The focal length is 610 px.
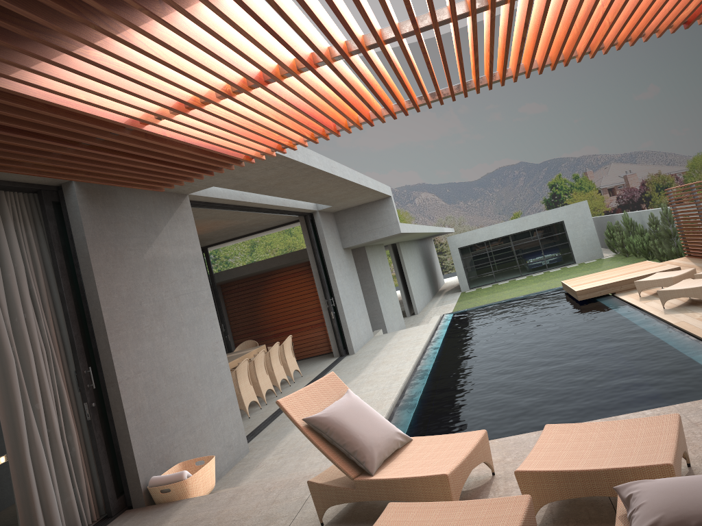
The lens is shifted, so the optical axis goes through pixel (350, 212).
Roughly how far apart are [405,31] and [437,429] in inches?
171

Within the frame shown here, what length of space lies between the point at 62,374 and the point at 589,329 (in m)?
7.42

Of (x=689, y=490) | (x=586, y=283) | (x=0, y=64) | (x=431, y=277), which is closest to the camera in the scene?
(x=689, y=490)

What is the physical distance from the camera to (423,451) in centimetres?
397

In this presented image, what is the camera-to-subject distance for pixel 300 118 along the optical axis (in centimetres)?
489

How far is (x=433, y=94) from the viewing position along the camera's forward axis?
5451 millimetres

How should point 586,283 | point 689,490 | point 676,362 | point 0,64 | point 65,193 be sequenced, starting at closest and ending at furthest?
point 689,490 < point 0,64 < point 65,193 < point 676,362 < point 586,283

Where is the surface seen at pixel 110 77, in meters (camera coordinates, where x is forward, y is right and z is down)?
(3.12, -1.24, -0.69)

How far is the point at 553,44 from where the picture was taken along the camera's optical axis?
16.2 feet

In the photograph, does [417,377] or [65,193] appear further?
[417,377]

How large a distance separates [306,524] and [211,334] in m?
3.60

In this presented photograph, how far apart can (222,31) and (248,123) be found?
1747 mm

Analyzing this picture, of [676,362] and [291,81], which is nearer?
[291,81]

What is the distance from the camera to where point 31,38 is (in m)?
2.45

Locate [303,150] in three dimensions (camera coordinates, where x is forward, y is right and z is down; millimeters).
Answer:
(7780, -612, -795)

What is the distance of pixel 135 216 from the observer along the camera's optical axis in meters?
6.37

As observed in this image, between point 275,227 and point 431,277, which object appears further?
point 431,277

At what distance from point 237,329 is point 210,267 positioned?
170 inches

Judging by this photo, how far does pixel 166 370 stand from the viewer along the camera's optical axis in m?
6.15

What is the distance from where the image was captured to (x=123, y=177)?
17.2 feet

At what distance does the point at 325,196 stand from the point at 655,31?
7133 millimetres

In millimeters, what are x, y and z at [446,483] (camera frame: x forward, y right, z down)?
(3414, 539, 1529)

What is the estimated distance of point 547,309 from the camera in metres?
12.4
